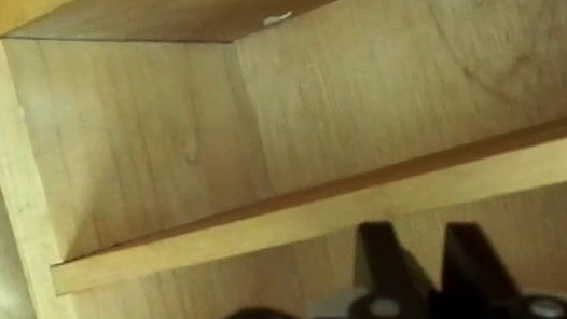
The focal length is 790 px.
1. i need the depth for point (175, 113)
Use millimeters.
about 317 mm
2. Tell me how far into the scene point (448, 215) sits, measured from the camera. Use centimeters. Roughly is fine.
about 33 cm
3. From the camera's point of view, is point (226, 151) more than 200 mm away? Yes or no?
yes
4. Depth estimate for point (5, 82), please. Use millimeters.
about 249 mm
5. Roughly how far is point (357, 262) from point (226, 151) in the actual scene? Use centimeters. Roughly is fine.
about 18 cm
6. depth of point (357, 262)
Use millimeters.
about 162 mm
